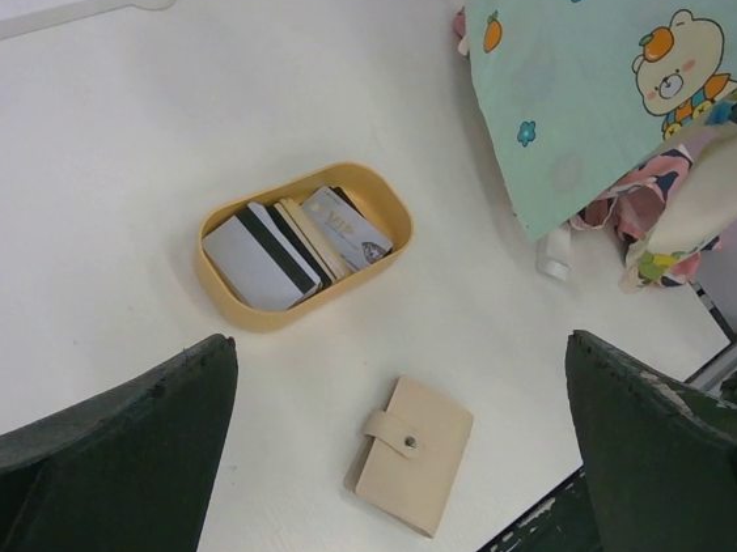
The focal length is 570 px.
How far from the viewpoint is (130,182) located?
18.67 inches

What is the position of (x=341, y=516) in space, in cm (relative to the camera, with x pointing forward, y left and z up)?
(41.1, 1.9, -17.4)

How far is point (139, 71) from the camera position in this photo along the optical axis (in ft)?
1.739

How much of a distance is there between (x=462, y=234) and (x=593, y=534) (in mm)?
306

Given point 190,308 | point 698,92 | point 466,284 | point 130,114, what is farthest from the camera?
point 466,284

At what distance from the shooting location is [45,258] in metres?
0.420

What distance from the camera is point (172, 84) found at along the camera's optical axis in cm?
53.6

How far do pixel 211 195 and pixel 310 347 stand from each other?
0.519 ft

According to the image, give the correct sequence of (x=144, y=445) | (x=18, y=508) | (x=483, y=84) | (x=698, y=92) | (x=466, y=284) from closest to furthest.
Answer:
(x=18, y=508) < (x=144, y=445) < (x=698, y=92) < (x=466, y=284) < (x=483, y=84)

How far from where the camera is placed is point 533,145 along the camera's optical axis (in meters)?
0.530

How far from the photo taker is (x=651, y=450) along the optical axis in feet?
0.305

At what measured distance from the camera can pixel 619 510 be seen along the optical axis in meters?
0.108

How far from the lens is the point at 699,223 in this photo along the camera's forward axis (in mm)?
414

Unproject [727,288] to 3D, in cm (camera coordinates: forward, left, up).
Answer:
(75.6, -50.2, -1.7)

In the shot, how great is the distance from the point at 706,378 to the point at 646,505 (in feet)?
2.096

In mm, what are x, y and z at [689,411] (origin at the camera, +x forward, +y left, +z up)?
(87, -51, -22)

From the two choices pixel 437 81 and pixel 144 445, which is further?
pixel 437 81

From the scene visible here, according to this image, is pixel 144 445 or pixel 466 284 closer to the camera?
pixel 144 445

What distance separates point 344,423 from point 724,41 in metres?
0.383

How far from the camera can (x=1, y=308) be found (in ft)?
1.292

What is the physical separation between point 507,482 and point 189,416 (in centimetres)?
41.4

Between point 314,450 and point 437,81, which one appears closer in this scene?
point 314,450

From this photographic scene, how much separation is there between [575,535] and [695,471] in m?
0.456
